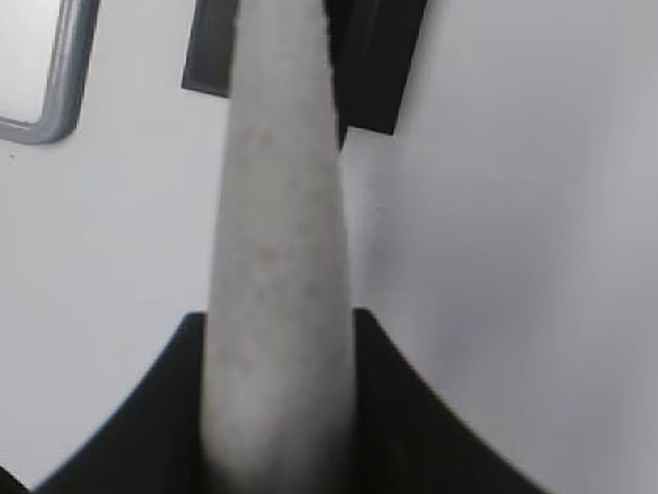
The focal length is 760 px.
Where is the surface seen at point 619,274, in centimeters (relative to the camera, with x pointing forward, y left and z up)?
(30.4, -11.1, -1.0)

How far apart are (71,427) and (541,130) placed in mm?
216

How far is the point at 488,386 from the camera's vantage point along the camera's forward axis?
1.030 ft

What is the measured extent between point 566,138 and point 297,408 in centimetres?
22.7

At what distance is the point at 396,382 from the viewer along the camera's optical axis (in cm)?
9.6

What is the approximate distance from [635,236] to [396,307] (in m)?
0.09

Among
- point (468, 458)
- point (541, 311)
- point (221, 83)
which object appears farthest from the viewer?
point (541, 311)

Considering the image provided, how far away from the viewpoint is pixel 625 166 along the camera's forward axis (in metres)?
0.29

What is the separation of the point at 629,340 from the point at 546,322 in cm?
3.4

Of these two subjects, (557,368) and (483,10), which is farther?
(557,368)

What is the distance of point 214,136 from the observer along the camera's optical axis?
0.28m

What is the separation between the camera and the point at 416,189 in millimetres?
289

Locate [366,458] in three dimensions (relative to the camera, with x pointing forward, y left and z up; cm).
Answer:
(9.0, -0.4, -2.4)

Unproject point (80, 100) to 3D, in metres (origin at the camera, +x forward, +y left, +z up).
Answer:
(0.272, 0.090, 0.053)

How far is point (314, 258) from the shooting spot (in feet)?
0.31

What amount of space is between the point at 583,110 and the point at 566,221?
42mm

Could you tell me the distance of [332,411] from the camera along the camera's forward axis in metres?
0.09

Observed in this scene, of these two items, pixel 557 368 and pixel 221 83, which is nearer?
pixel 221 83

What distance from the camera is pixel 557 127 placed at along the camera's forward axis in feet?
0.94

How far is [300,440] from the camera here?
0.286 feet

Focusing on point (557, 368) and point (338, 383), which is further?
point (557, 368)

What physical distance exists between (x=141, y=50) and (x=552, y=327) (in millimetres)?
189

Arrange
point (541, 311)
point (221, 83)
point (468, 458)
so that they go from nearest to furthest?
point (468, 458) < point (221, 83) < point (541, 311)
